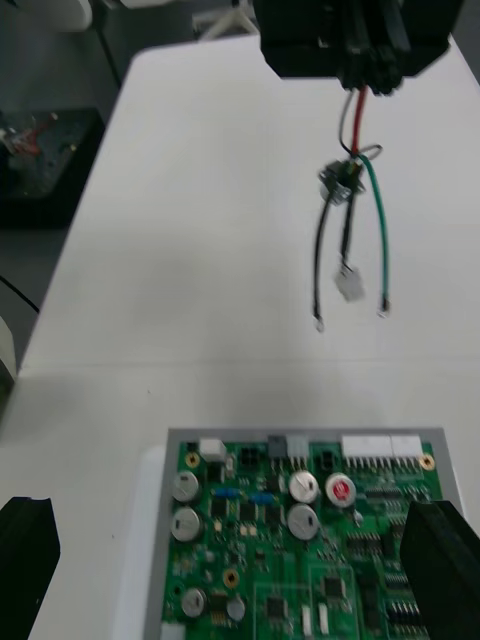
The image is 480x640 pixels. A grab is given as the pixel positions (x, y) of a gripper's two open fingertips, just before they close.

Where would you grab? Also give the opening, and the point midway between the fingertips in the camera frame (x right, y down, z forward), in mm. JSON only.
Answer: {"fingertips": [[144, 536], [233, 511]], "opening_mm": 60, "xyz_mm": [-29, 131, 252]}

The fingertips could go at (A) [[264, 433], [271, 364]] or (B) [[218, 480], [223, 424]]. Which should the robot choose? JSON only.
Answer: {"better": "B", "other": "misses"}

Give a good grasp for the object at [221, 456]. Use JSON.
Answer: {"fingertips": [[195, 439], [231, 463]]}

